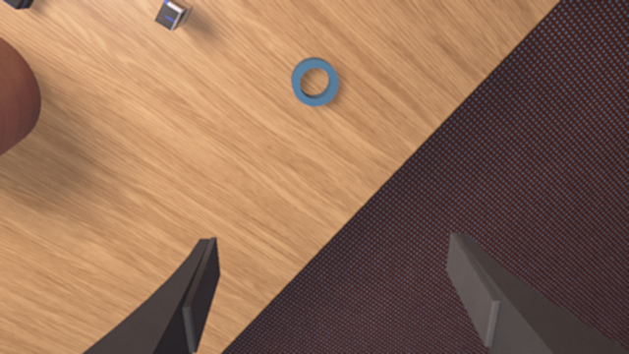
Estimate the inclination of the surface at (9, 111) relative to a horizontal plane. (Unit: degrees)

88 degrees.

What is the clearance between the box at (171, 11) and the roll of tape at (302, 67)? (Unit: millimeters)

114 millimetres.

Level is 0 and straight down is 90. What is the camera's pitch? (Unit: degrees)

65 degrees.

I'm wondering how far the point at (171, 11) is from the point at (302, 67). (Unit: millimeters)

133 millimetres.

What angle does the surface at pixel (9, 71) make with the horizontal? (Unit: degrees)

88 degrees.

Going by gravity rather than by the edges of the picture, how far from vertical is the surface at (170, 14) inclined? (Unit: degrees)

90 degrees.

